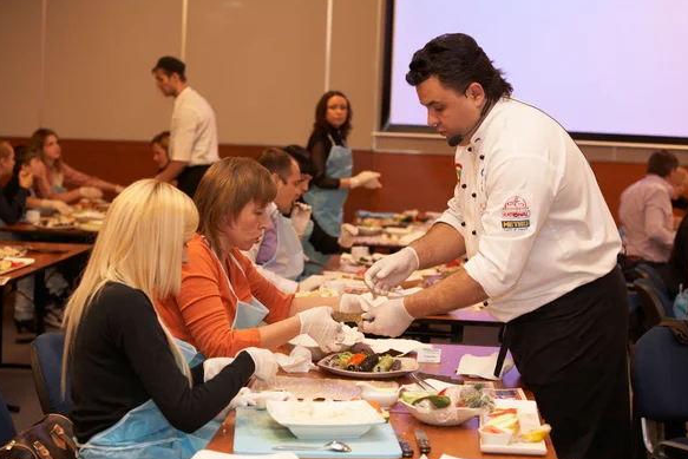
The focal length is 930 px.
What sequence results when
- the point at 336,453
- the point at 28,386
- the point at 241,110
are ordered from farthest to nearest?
the point at 241,110
the point at 28,386
the point at 336,453

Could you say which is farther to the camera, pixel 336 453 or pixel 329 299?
pixel 329 299

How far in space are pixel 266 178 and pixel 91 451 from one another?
3.12 ft

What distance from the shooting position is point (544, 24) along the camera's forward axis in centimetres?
806

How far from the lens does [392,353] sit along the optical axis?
268cm

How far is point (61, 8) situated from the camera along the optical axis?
8.48m

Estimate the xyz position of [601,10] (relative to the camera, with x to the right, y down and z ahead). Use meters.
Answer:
(2.23, -1.90, 8.02)

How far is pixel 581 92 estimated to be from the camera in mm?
8097

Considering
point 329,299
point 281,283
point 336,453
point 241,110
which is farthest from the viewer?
point 241,110

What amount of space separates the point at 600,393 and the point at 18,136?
23.7ft

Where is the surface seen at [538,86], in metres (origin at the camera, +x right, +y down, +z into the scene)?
(1.71, -1.25, 8.11)

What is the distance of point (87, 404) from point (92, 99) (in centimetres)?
691

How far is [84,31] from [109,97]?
0.64 meters

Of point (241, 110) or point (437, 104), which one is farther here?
point (241, 110)

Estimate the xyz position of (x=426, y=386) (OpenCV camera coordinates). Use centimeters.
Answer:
(21, 39, 232)

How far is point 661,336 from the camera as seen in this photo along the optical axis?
9.34 ft

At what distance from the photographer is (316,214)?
20.8 feet

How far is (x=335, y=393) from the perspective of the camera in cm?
221

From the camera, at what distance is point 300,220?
502 cm

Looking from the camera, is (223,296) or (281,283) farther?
(281,283)

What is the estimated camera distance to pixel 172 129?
692 cm

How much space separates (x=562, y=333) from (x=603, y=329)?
0.12 metres

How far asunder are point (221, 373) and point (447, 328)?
427cm
